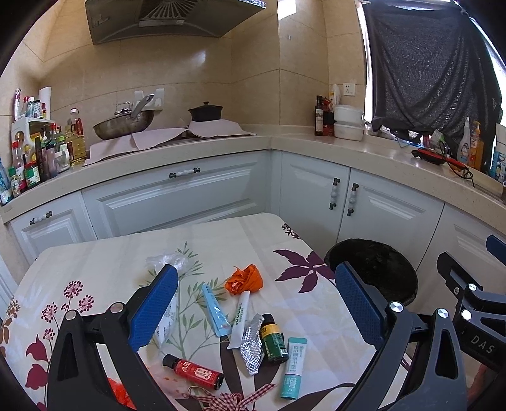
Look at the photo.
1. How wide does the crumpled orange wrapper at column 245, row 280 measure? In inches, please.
1.4 inches
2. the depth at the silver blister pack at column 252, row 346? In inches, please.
7.5 inches
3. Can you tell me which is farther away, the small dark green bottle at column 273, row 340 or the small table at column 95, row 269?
the small table
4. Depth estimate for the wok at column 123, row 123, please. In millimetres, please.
586 millimetres
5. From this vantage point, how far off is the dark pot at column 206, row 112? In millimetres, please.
851 millimetres
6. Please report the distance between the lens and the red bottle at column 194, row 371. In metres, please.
0.146 metres
